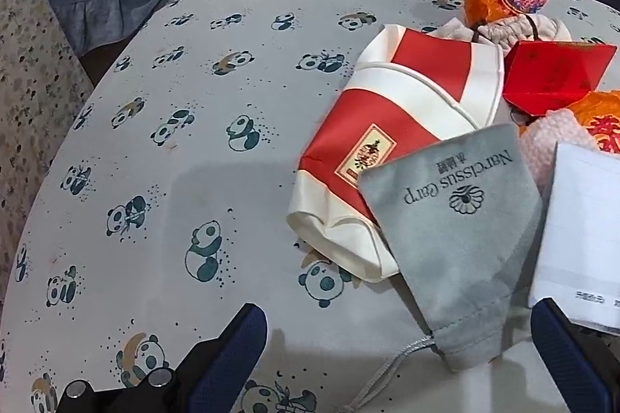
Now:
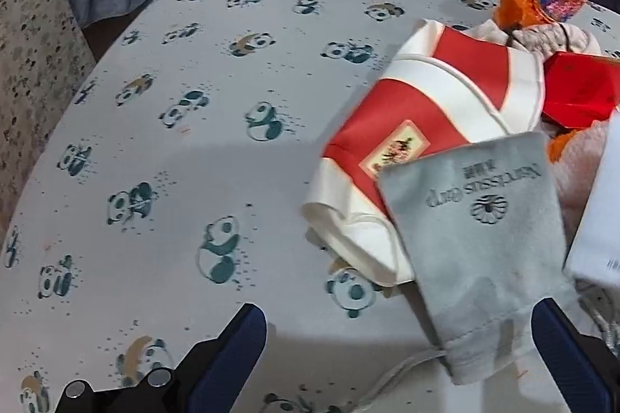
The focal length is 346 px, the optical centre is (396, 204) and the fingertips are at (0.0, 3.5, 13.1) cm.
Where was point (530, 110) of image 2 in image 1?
[490, 101]
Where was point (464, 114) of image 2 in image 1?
[429, 113]
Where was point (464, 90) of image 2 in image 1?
[425, 90]
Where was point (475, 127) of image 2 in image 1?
[441, 124]
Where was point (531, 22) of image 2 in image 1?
[498, 16]
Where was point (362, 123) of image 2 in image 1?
[332, 132]
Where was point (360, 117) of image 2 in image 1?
[329, 127]
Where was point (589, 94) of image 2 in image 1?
[560, 81]
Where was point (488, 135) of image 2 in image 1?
[457, 131]
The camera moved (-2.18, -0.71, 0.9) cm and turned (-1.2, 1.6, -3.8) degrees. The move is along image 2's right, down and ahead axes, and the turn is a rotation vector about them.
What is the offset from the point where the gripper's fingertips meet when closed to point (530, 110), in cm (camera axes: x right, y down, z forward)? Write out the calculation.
Same point in image 1: (490, 101)
Lens distortion: too large to triangulate
Estimated depth ~ 17.0 cm
Right of the camera ~ 7.2 cm
Down from the camera ~ -5.0 cm
Offset = (right, down, depth) - fingertips = (7.2, -5.0, 17.0) - (0.0, 3.5, 13.1) = (7.2, -8.5, 3.9) cm
Between the fingers? no
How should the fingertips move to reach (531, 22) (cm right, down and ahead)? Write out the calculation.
Same point in image 1: (498, 16)
Lens distortion: too large to triangulate
Estimated depth ~ 23.2 cm
Right of the camera ~ 10.7 cm
Down from the camera ~ -14.4 cm
Offset = (right, down, depth) - fingertips = (10.7, -14.4, 23.2) - (0.0, 3.5, 13.1) = (10.7, -17.9, 10.1) cm
Between the fingers? no
